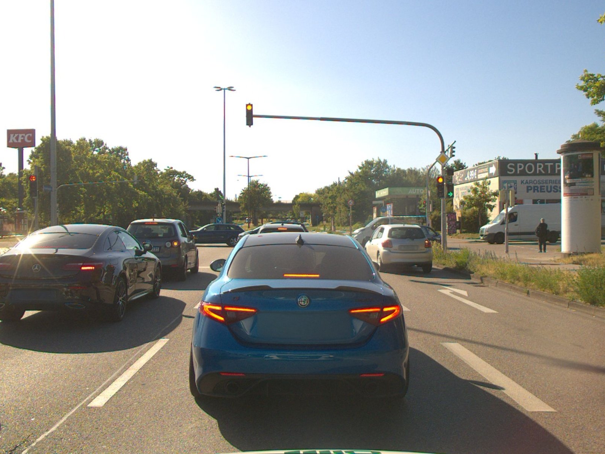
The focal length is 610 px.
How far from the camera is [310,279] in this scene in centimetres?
479

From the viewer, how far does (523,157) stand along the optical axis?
55.6 meters

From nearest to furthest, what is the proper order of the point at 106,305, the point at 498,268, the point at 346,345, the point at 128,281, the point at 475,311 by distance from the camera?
the point at 346,345, the point at 106,305, the point at 128,281, the point at 475,311, the point at 498,268

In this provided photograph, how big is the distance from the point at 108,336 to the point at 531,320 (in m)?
6.70

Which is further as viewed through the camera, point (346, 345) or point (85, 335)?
point (85, 335)

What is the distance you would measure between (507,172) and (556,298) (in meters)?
45.1

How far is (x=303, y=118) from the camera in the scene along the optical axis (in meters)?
24.7

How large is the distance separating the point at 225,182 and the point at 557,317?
52.5 m

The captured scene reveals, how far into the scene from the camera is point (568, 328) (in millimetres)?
9338

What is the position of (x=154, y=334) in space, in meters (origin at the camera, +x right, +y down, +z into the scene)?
(-2.02, 1.39, 8.34)

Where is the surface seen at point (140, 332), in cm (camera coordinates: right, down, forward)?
(-227, 140, 851)

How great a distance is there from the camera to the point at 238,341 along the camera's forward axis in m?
4.56

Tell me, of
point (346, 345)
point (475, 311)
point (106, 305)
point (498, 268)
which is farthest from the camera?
point (498, 268)

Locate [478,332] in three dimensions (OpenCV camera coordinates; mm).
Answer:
(2541, 1458, 8844)

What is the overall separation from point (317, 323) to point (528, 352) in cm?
405

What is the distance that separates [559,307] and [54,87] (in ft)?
71.0

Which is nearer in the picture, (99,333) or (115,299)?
(99,333)

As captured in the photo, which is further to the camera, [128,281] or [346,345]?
[128,281]

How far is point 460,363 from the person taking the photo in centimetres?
697

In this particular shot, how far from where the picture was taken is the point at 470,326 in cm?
938

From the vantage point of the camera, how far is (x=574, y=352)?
7561 mm

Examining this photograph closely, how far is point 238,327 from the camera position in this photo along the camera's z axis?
4.56 m

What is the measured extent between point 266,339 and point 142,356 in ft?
9.38
